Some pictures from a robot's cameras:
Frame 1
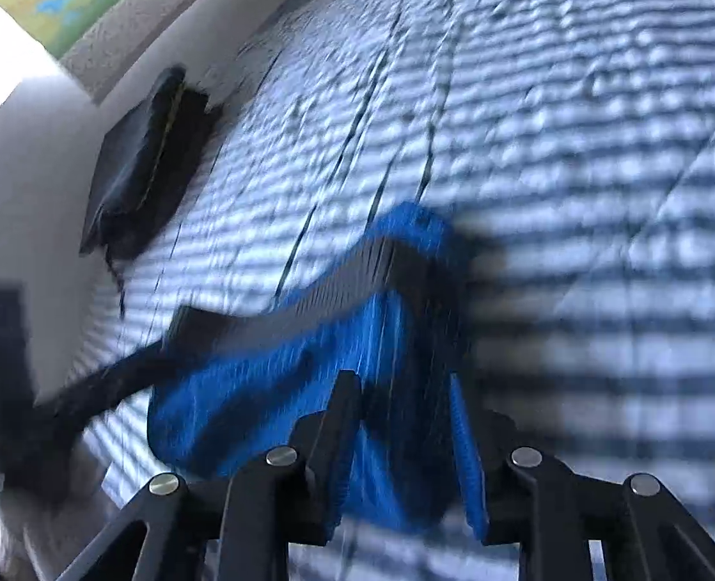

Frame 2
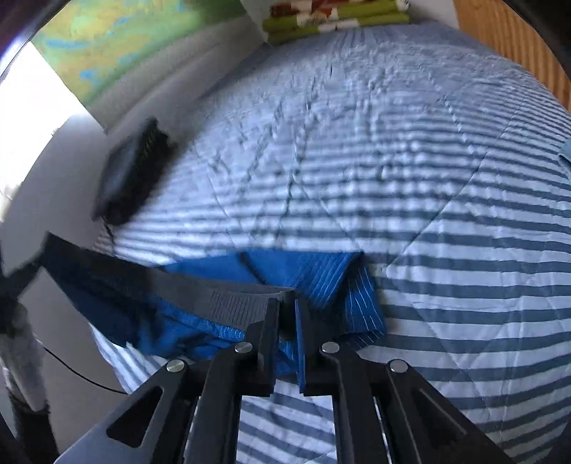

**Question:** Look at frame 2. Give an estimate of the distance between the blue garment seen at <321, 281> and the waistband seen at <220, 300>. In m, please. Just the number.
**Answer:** 0.081

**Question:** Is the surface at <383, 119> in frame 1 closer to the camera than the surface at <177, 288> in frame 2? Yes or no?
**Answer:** no

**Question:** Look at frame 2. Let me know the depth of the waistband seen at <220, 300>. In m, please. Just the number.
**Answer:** 0.168

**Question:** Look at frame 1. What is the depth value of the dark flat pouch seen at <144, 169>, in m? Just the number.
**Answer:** 0.453

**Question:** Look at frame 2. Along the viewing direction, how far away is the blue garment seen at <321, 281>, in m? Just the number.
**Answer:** 0.166

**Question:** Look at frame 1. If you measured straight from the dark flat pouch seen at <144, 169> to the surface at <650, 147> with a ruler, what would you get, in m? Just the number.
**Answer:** 0.533

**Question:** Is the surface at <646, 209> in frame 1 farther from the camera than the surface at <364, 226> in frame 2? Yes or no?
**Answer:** no

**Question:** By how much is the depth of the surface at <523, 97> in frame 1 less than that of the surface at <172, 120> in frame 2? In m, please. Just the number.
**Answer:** 0.572

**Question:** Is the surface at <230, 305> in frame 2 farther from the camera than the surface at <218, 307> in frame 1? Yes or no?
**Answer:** no

